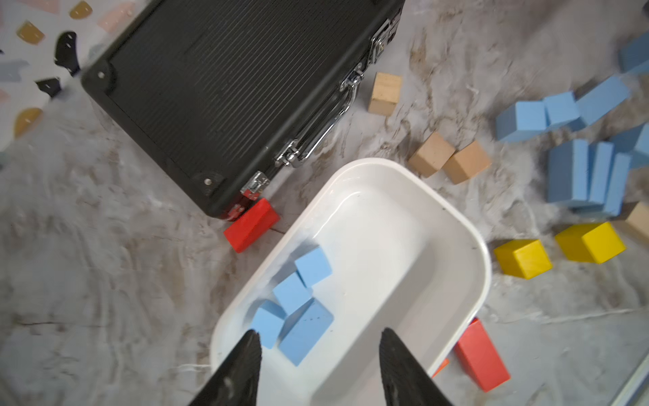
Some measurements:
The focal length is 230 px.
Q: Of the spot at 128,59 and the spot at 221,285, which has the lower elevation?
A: the spot at 221,285
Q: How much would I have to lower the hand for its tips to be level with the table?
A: 16.7 centimetres
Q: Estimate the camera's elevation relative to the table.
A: 26.8 centimetres
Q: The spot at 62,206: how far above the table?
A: 0.0 centimetres
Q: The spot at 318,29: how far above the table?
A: 6.1 centimetres
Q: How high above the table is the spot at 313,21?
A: 6.1 centimetres
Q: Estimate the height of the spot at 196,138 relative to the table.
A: 6.1 centimetres
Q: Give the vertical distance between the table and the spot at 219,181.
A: 6.4 centimetres
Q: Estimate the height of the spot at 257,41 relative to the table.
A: 6.1 centimetres
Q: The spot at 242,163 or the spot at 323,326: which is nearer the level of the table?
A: the spot at 323,326
